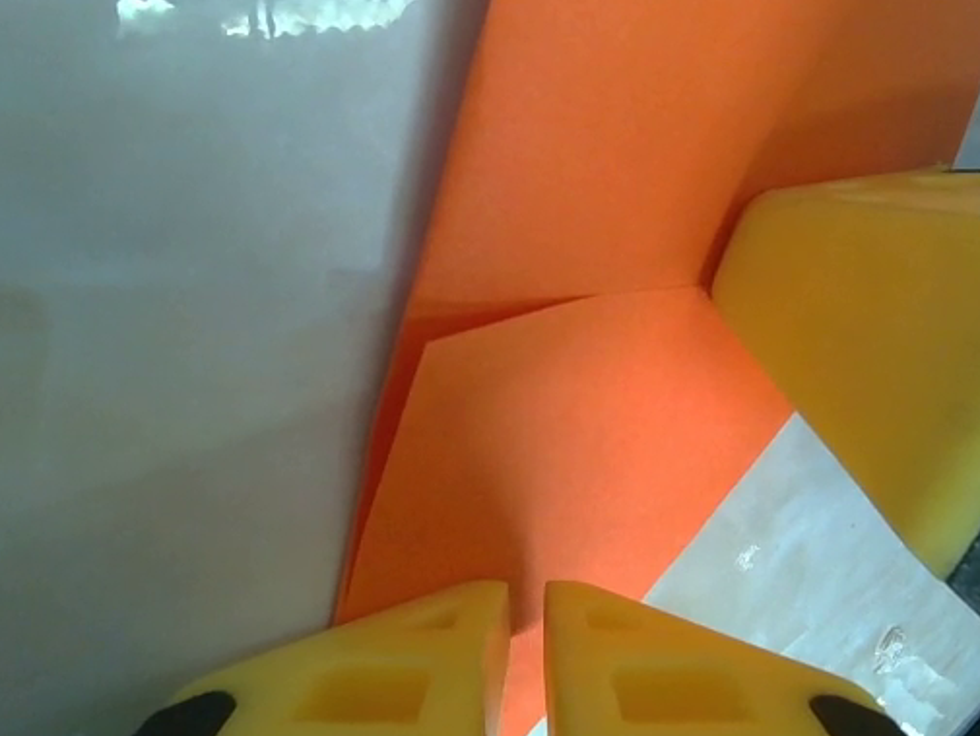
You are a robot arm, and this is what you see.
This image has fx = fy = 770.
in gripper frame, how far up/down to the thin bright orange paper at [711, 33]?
Up: 66 mm.

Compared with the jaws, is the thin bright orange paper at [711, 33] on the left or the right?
Right.

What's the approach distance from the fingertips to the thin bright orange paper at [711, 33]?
14 mm.

